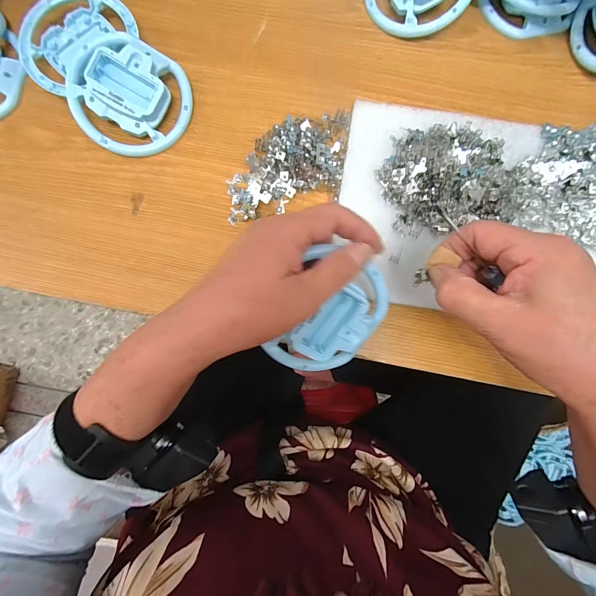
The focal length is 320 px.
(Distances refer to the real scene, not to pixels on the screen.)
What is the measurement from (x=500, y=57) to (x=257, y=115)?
9.93 inches

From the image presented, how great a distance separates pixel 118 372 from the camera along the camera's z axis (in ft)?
0.621

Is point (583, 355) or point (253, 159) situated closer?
point (583, 355)

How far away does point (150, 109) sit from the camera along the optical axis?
0.926 feet

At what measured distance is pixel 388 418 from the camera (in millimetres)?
486

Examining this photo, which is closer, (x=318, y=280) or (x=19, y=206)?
(x=318, y=280)

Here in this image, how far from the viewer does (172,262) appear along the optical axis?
0.295m

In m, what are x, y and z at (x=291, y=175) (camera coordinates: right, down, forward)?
(-0.006, -0.113, 0.293)

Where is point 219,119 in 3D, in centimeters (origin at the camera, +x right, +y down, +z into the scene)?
(-7.6, -17.2, 30.7)

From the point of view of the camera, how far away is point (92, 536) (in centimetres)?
23.0

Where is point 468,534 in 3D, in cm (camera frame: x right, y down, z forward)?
(20.9, 29.0, 39.1)

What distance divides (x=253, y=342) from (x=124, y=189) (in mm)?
209

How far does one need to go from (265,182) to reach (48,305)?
113.0 cm

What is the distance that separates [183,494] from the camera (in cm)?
31.3

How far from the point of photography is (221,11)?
0.321m

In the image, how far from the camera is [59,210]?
0.296 metres

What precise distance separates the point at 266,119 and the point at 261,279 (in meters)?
0.202

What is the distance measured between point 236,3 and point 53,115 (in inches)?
8.31

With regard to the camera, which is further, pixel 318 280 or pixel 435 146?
pixel 435 146

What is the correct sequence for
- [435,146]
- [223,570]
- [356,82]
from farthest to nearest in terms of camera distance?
1. [356,82]
2. [435,146]
3. [223,570]

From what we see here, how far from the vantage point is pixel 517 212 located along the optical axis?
29.2 centimetres

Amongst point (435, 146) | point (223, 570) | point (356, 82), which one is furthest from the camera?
point (356, 82)

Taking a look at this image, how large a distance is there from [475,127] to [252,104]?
20.9 centimetres
